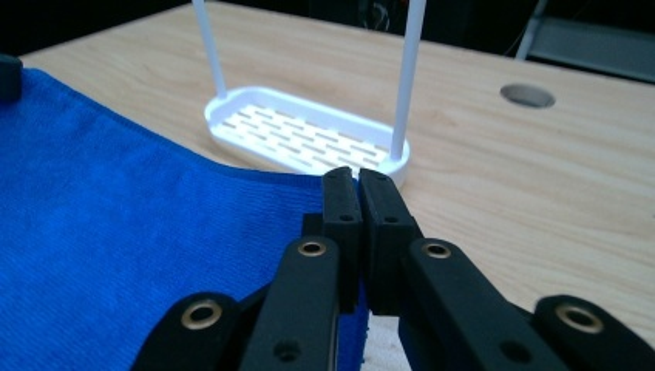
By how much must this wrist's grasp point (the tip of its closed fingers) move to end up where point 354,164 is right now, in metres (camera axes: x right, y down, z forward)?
(0.010, -0.021, 0.119)

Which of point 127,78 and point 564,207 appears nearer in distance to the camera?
point 564,207

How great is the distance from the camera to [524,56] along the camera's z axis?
134.1 centimetres

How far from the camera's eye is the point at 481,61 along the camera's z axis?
38.6 centimetres

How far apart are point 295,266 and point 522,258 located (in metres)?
0.17

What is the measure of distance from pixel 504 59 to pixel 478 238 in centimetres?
28.4

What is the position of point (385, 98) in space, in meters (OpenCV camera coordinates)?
(0.057, -0.085, 0.326)

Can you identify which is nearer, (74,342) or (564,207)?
(74,342)

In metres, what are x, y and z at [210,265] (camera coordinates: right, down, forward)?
(-0.058, 0.040, 0.169)

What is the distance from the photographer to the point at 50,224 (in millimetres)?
189

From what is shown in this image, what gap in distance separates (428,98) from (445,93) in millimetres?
21

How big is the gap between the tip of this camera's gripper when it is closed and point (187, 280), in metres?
0.10

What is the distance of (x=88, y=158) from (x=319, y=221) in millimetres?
185

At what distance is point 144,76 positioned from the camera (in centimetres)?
37.2

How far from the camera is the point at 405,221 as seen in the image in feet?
0.25

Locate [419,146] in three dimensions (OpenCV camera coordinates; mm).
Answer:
(74, -31, 267)

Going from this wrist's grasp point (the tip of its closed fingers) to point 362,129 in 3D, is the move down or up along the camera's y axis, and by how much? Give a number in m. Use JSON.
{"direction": "up", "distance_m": 0.048}

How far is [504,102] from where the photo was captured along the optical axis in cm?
31.6

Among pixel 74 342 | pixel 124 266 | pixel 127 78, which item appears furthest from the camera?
pixel 127 78

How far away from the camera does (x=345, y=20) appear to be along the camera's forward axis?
146.4cm

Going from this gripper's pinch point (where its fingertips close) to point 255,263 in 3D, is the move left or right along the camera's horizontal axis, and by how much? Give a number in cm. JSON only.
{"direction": "left", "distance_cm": 4.3}

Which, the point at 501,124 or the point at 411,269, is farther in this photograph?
the point at 501,124

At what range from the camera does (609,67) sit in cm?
122.7

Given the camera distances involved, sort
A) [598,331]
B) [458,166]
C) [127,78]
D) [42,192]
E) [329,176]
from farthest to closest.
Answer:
[127,78], [458,166], [42,192], [329,176], [598,331]

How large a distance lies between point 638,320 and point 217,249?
0.687 ft

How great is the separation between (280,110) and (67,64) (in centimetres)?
30.7

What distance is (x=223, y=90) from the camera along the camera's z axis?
0.27m
